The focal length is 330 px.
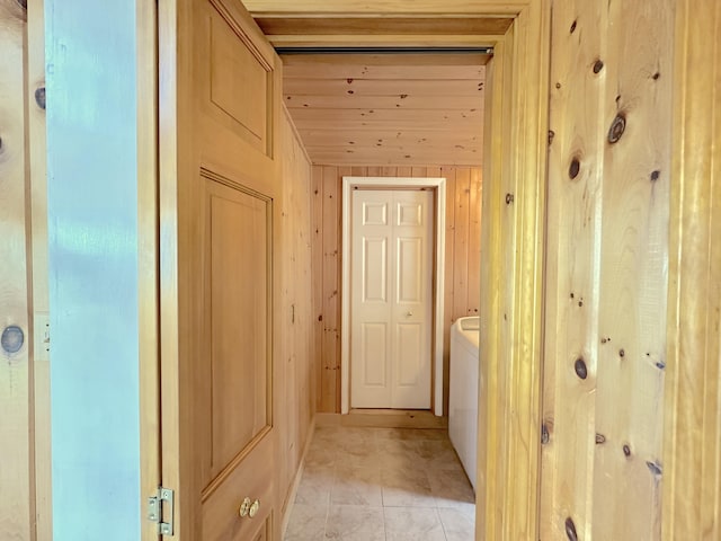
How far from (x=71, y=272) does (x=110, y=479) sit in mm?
393

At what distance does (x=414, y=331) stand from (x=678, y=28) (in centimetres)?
282

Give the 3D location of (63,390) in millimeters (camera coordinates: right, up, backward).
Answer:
(-562, -227, -632)

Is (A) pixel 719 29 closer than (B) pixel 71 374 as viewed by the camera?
Yes

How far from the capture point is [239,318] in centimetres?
79

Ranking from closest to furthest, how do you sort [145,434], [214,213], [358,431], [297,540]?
[145,434]
[214,213]
[297,540]
[358,431]

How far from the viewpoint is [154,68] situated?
56 cm

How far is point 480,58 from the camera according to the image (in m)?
0.97

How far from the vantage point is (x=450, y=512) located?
2057 mm

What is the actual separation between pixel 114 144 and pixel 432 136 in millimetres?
1947

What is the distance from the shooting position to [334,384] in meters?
3.06

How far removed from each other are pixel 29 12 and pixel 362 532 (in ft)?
7.98

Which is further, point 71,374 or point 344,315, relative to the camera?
point 344,315

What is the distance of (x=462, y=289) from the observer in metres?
3.00

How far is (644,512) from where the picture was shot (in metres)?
0.53

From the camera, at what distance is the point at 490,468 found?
36.7 inches

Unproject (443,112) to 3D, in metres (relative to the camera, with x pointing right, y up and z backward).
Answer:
(0.45, 0.86, -1.81)

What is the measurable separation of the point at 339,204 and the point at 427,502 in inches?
91.6

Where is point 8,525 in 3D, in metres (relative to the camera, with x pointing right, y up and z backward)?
(-0.75, -0.54, -0.71)

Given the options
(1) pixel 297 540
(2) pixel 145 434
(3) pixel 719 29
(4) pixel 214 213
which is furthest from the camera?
(1) pixel 297 540

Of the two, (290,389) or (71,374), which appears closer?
(71,374)

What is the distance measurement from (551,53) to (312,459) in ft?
9.05

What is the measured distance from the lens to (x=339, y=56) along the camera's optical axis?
98 centimetres
